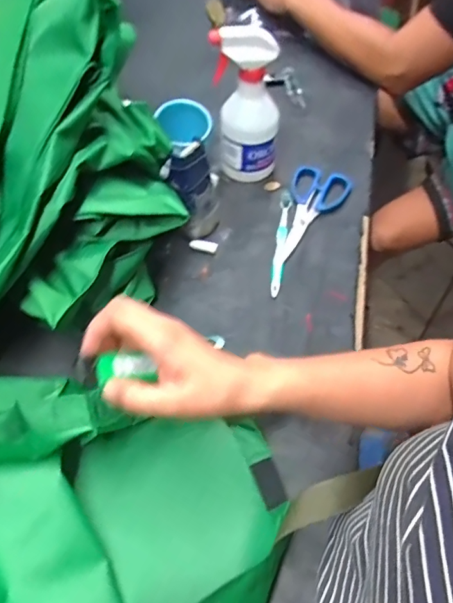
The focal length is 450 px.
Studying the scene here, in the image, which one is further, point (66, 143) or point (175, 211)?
point (175, 211)

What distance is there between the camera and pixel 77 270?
17.53 inches

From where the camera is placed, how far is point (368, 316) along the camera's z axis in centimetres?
152.4

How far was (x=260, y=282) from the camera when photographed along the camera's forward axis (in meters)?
0.565

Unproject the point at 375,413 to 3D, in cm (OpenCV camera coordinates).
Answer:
(12.2, 9.1, 35.7)

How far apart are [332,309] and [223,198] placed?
9.21 inches

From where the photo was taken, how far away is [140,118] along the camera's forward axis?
0.513 meters

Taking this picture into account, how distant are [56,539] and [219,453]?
0.172m

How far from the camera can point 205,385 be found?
12.20 inches

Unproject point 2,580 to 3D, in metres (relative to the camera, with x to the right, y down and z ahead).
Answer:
(-0.173, 0.216, 0.335)

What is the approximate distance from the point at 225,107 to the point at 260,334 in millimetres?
303

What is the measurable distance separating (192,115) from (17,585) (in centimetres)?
56.0

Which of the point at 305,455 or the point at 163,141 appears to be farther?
the point at 163,141

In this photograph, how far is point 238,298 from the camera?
55.6 cm

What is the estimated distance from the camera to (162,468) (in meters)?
0.461

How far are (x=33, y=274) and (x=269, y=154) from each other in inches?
14.04

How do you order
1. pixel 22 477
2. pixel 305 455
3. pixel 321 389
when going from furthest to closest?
pixel 305 455
pixel 22 477
pixel 321 389

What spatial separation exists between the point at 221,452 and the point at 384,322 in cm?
118.3

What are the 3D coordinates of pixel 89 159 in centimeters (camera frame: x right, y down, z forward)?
(-12.4, -12.8, 42.3)

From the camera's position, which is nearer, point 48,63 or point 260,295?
point 48,63

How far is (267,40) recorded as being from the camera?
55.2 centimetres

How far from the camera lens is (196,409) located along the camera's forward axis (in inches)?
12.19

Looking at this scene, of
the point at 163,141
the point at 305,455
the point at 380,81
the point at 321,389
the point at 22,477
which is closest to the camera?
the point at 321,389
